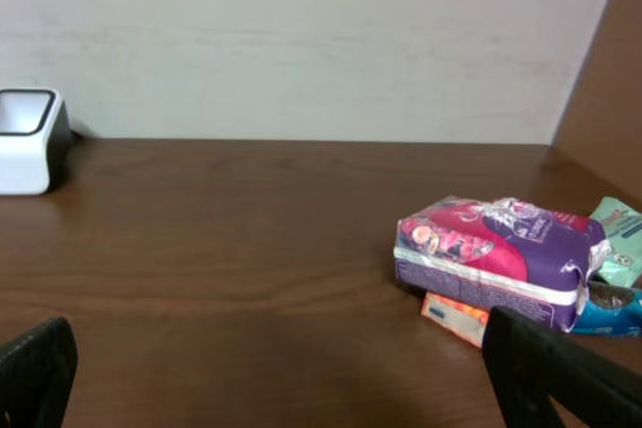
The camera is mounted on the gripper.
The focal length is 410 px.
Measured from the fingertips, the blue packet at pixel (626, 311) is 13.3 in away.
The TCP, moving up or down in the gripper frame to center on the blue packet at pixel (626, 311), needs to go 5.0 in down.
